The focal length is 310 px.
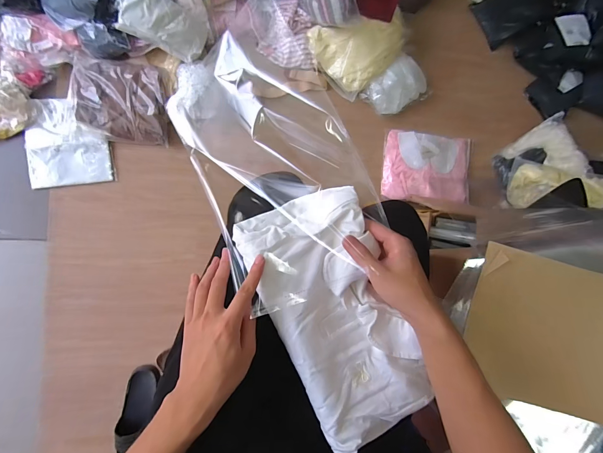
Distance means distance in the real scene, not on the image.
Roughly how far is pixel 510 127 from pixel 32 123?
1649 millimetres

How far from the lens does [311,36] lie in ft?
3.234

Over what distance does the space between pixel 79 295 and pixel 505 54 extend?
165.5 cm

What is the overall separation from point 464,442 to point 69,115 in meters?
1.168

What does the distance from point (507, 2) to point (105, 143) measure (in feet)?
4.861

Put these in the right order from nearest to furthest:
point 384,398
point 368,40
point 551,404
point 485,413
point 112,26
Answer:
point 485,413 → point 384,398 → point 551,404 → point 112,26 → point 368,40

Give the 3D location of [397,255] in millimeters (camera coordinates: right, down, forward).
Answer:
(113, 34, 361)

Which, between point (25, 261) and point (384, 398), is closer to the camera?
point (384, 398)

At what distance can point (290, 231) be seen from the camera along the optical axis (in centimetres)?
40.1

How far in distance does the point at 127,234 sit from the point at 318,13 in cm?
87.3

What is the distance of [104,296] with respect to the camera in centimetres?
87.5

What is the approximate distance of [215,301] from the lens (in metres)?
0.360

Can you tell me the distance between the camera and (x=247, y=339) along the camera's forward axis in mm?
353

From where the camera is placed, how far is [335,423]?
36.6 centimetres

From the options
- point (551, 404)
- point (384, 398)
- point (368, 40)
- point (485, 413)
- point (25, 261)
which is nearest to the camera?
point (485, 413)

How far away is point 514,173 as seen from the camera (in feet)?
3.368

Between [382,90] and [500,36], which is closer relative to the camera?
[382,90]

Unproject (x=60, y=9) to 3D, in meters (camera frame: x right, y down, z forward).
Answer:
(-0.677, -0.609, 0.865)

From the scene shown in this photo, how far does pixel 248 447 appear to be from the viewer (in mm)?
342

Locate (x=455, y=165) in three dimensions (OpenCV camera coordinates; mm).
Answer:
(543, -214, 1084)

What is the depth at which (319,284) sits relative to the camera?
395 mm

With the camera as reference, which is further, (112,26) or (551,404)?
(112,26)

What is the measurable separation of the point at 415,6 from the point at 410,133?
48.4 centimetres
